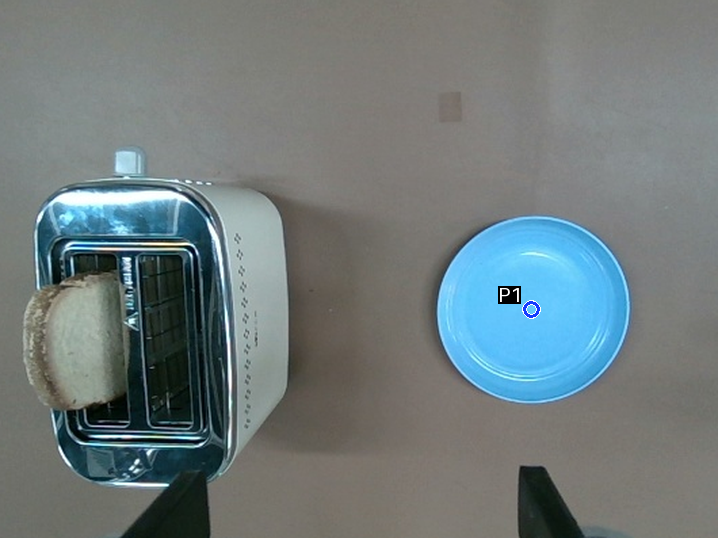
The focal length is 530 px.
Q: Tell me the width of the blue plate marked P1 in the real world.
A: Something like 20.0cm.
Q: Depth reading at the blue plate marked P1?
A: Its depth is about 56.0cm.
